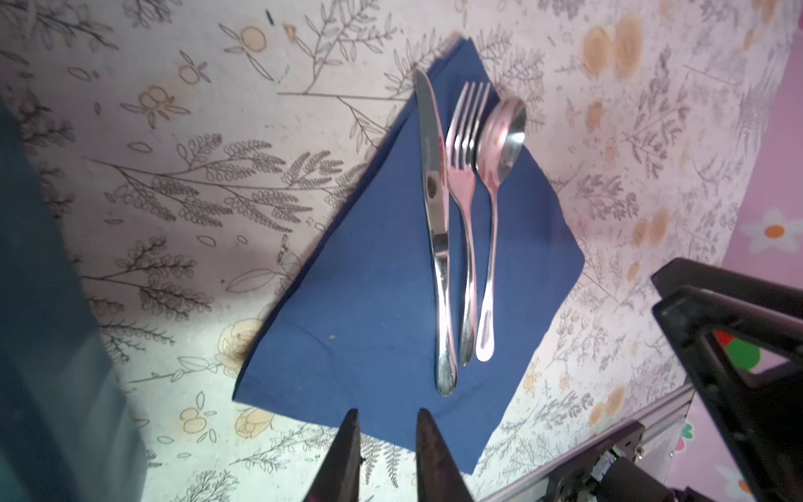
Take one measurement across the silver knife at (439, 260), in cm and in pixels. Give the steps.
True size ≈ 18.5 cm
Endpoints: (427, 77), (449, 394)
Size in pixels = √((449 - 427)² + (394 - 77)²) = 318 px
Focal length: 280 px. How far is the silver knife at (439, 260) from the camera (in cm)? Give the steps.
Depth = focal length · true size / size in pixels = 280 · 18.5 / 318 = 16.3 cm
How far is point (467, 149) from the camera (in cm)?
16.1
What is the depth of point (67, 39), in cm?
8.9
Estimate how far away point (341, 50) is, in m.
0.12
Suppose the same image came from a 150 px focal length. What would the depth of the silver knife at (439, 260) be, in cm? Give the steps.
Depth = focal length · true size / size in pixels = 150 · 18.5 / 318 = 8.7 cm
